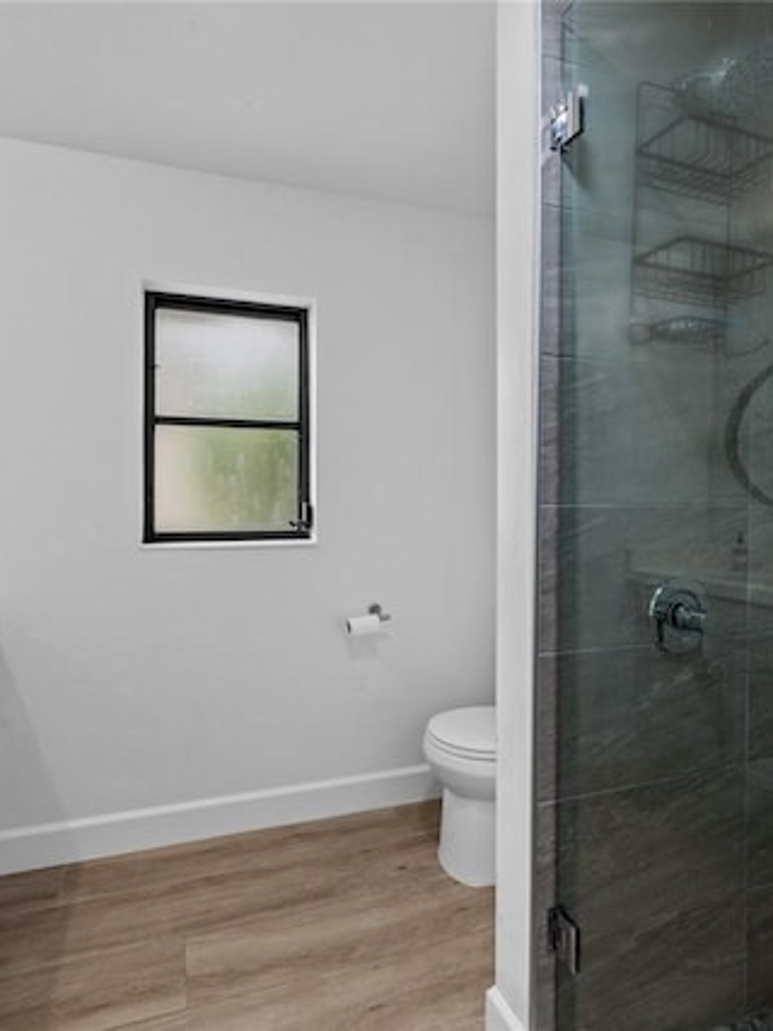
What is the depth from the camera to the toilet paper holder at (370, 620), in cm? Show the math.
Edge pixels: (347, 634), (388, 612)
Physical size across the line of sight ≈ 17.4 cm
Size in the image = √((388 − 347)² + (634 − 612)²) = 47 px
Focal length ≈ 630 px
Depth = focal length × physical size / size in the image = 630 × 17.4 / 47 = 233.2 cm
